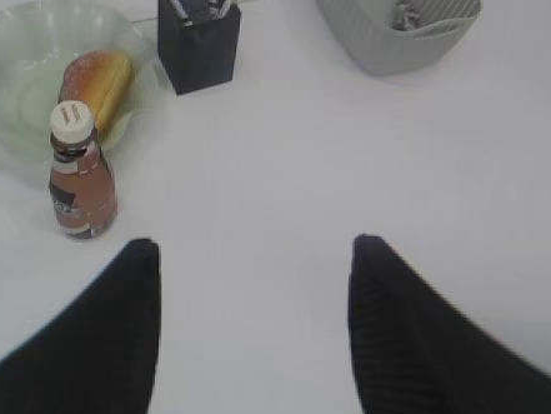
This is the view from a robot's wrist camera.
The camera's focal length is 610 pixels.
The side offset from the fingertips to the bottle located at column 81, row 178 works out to 5.6 in left.
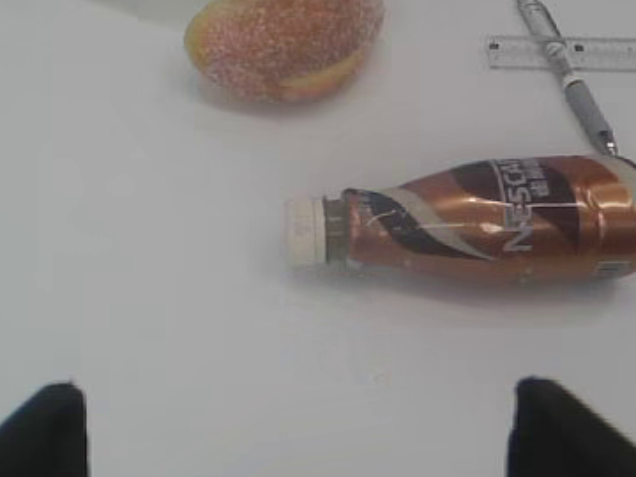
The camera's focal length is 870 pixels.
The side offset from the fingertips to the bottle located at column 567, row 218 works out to 4.8 in right.
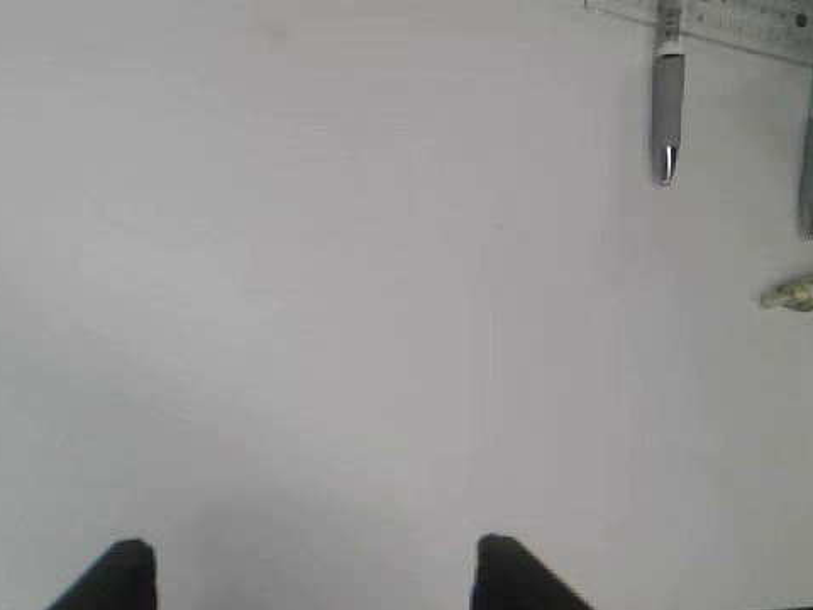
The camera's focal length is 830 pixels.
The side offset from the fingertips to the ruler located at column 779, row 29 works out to 8.4 in right.
